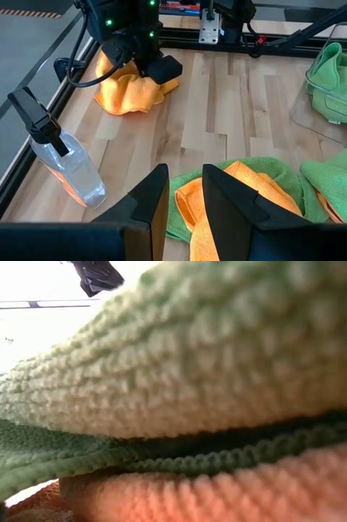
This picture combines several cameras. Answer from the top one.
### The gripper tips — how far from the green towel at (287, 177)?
0.318 m

